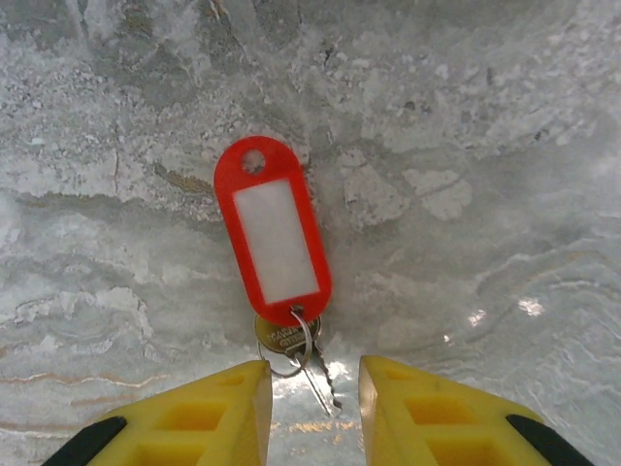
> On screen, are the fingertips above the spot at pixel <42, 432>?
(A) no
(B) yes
B
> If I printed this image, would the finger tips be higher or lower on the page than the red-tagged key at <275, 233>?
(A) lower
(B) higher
A
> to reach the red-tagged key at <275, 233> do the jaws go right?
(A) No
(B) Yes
A
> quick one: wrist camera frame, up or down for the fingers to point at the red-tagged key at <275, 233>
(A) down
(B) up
B
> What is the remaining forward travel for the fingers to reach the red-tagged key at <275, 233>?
0.019 meters
